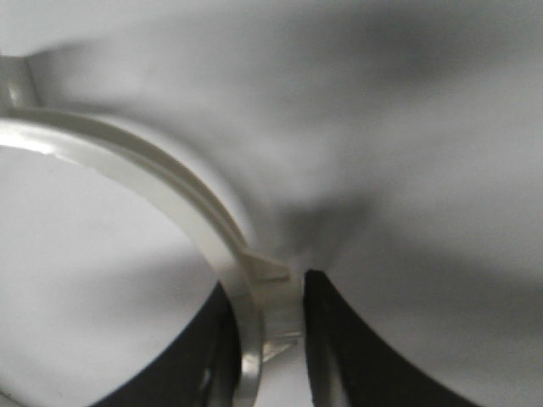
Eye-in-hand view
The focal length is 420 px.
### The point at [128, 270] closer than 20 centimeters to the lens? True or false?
True

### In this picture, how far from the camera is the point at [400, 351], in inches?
5.5 inches

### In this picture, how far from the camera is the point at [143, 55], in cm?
12.0 centimeters

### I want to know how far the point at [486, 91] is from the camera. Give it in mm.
119 millimeters

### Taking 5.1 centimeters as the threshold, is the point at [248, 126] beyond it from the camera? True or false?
True

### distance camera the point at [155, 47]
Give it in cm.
11.9 centimeters

